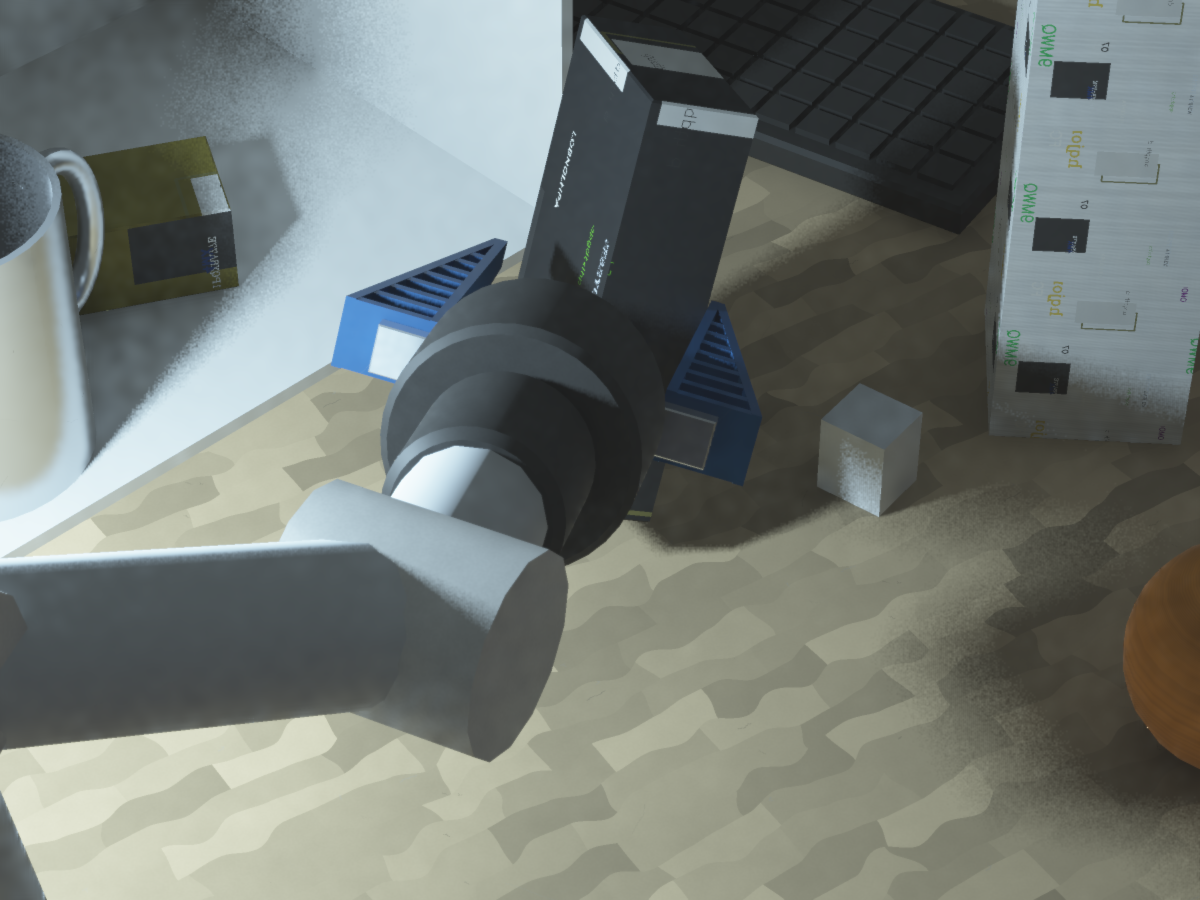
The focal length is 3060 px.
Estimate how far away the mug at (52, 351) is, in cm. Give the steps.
Real size ≈ 12.7 cm
Opposite edges: (52, 148), (52, 499)
Size in pixels = 499 − 148 = 351 px
Depth = focal length × real size ÷ size in pixels = 3060 × 12.7 ÷ 351 = 110.7 cm
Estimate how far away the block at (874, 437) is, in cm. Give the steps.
Real size ≈ 4.1 cm
Opposite edges: (844, 499), (893, 399)
Size in pixels = √((893 − 844)² + (499 − 399)²) = 111 px
Depth = focal length × real size ÷ size in pixels = 3060 × 4.1 ÷ 111 = 113.0 cm
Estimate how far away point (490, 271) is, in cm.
103.5
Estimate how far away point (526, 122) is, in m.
1.214
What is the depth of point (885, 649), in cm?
106.0
